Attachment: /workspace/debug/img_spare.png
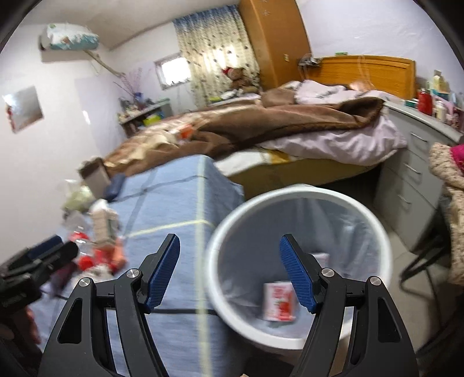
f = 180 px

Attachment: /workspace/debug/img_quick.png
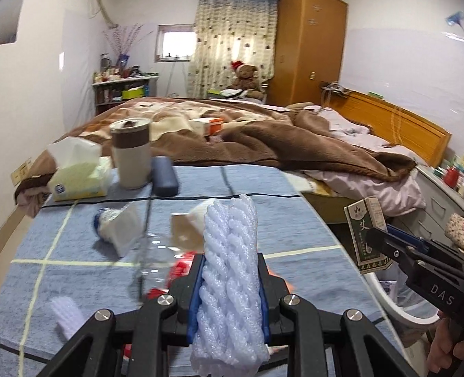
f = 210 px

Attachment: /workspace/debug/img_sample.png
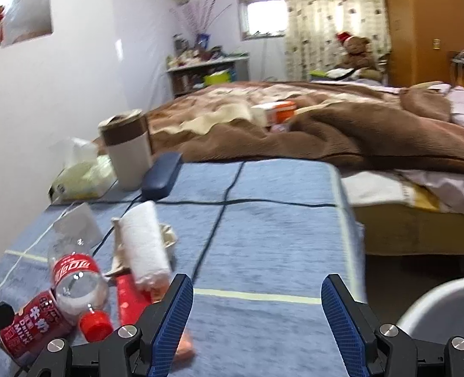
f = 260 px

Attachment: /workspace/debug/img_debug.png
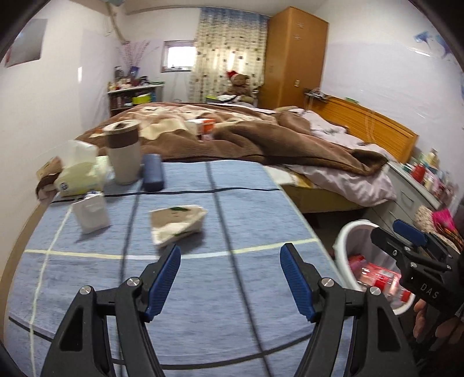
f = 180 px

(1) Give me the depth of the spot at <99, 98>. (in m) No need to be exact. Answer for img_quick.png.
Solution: 1.92
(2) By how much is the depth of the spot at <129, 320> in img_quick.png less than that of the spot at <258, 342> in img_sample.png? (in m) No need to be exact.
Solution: 0.12
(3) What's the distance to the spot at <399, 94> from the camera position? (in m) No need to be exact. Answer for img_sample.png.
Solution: 0.88
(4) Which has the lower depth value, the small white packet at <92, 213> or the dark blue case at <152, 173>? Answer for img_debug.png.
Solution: small white packet
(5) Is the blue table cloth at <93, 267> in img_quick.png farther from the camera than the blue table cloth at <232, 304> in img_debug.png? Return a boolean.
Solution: true
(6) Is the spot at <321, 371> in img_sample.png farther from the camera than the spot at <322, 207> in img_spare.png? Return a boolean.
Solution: false
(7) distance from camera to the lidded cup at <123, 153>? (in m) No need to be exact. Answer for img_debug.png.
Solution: 0.32
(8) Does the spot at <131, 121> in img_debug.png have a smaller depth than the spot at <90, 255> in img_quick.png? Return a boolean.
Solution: false
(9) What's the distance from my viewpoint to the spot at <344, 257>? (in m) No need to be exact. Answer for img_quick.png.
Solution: 0.30
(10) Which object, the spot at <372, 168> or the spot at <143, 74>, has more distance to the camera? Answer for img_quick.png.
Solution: spot at <143, 74>
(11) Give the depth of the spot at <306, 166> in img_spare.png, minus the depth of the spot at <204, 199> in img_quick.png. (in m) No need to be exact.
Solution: 0.23
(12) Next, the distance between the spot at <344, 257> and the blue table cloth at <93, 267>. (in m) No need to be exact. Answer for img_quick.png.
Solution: 0.38
